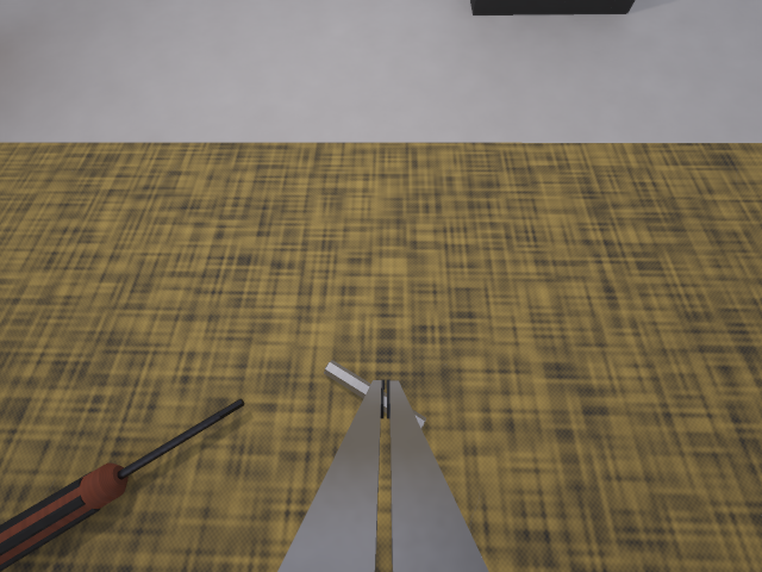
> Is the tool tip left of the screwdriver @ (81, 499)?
Nope
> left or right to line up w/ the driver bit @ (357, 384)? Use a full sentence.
Aligning the TCP with the driver bit @ (357, 384) requires a shift to the left.
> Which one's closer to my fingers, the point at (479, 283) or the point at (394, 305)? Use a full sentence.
Checking the point at (479, 283) against the point at (394, 305), the one nearer my gripper is the point at (394, 305).
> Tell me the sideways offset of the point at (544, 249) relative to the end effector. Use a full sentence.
The lateral offset of the point at (544, 249) from the gripper fingertips is 88 mm to the right.
